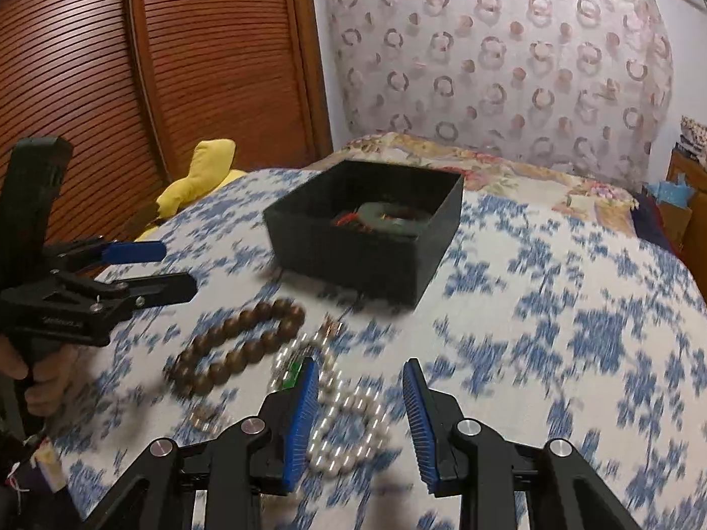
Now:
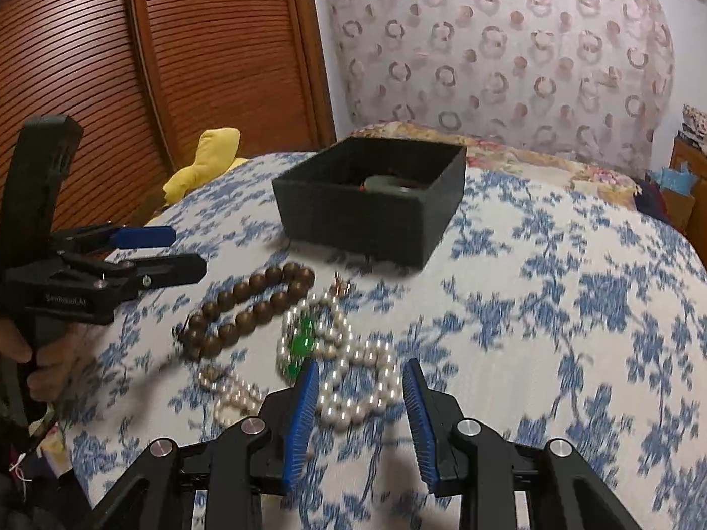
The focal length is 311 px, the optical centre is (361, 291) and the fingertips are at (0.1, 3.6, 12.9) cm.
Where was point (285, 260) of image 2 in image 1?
[275, 294]
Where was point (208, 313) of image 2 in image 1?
[199, 349]
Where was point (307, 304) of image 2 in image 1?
[297, 344]
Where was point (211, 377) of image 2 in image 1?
[203, 416]
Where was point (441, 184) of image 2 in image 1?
[436, 219]
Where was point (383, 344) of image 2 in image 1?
[372, 393]
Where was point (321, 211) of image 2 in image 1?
[312, 244]
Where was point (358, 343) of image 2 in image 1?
[347, 389]
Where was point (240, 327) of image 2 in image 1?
[230, 367]
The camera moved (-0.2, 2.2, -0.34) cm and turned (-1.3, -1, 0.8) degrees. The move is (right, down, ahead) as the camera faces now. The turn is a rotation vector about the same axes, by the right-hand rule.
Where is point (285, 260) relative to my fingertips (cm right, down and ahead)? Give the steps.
Match in image 1: (275, 294)
Lens distortion: small
With the camera's turn undone = (275, 294) rotated by (1.3, 1, -0.8) degrees = (281, 288)
Shift in y = 288 - 260 = 28 px
Pixels from centre = 288 - 291 = -3 px
Depth = (focal length × move down - pixels from centre × move ahead) / shift = (311 × 2.2 - (-3) × (-0.34)) / 28 = (684.2 - 1.02) / 28 = 683.18 / 28 = 24.4 cm
Right of the camera ≈ -6.1 cm
Down from the camera ≈ -2.5 cm
Offset = (right, down, depth) - fingertips = (-6.1, -2.5, 24.4) - (0.1, 3.6, 12.9) = (-6.2, -6.1, 11.5) cm
Is that point where the fingertips would close? no
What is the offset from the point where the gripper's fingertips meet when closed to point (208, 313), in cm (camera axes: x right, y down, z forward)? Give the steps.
Match in image 1: (199, 349)
Lens distortion: too large to triangulate
Estimated depth ≈ 20.1 cm
Right of the camera ≈ -10.8 cm
Down from the camera ≈ 1.6 cm
Offset = (right, down, depth) - fingertips = (-10.8, 1.6, 20.1) - (0.1, 3.6, 12.9) = (-10.9, -2.0, 7.2) cm
Is that point where the fingertips would close? no
